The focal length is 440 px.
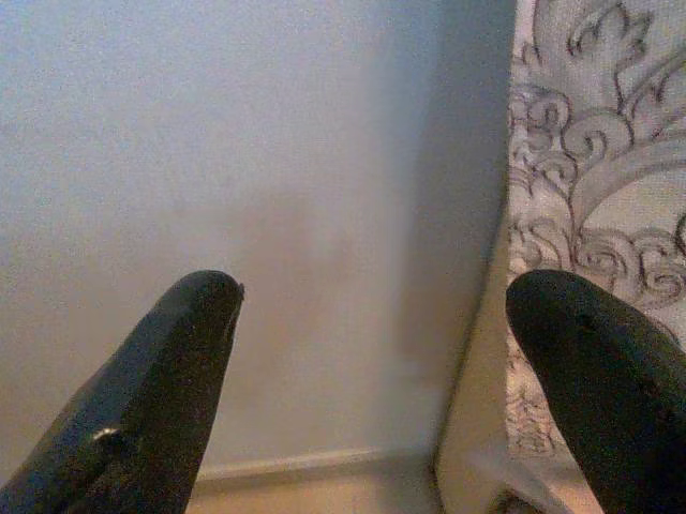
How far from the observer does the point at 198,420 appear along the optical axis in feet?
0.26

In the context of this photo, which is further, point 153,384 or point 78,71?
point 78,71

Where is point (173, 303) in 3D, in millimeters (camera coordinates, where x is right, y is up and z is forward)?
(-33, -10, 84)

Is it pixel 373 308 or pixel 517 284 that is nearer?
pixel 517 284

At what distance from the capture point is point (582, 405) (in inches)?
3.13

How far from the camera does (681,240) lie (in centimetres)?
17.5

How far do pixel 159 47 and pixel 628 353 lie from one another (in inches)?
12.46

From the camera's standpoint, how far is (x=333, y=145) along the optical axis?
353 mm

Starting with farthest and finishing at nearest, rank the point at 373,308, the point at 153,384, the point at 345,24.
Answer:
the point at 373,308 → the point at 345,24 → the point at 153,384

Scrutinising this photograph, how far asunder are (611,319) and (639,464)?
22 mm

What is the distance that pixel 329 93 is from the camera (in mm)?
322

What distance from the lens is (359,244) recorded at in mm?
434

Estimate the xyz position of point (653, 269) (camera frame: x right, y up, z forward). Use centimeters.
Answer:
(13.2, -0.7, 18.4)

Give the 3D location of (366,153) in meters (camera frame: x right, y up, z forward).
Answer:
(0.019, 0.082, 0.361)

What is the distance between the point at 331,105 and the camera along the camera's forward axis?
0.33 meters

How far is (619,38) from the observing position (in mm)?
161

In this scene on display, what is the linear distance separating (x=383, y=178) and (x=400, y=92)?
7.9cm

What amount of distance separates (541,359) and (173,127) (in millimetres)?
314

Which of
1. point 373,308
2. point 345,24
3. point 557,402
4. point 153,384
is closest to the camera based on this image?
point 153,384

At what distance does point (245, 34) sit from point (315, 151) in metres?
0.10

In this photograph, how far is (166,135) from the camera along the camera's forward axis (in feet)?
1.09

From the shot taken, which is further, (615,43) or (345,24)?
(345,24)
